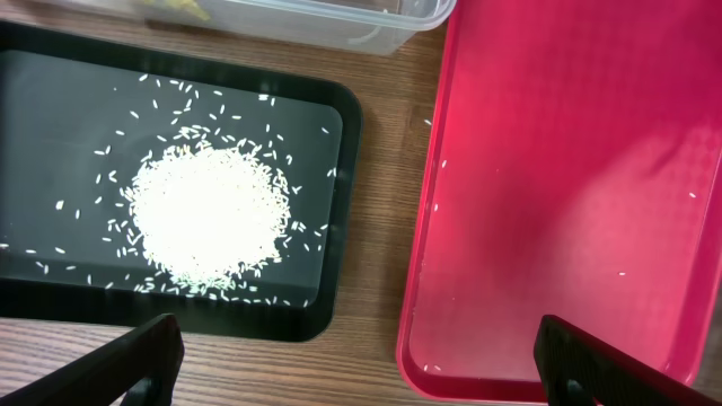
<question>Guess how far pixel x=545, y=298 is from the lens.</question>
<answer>332 mm from the camera.</answer>
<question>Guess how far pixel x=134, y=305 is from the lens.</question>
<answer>279 mm from the camera.</answer>
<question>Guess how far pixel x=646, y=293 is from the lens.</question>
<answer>345 mm from the camera.</answer>
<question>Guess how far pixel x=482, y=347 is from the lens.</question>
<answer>330 mm from the camera.</answer>
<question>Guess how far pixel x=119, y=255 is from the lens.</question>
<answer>277 mm from the camera.</answer>
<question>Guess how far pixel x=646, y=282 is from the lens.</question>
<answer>344 mm from the camera.</answer>
